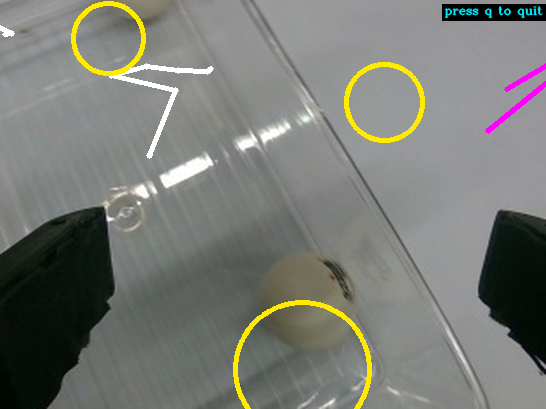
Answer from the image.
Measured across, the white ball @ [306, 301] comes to 1.6 inches.
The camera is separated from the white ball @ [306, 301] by 6.4 inches.
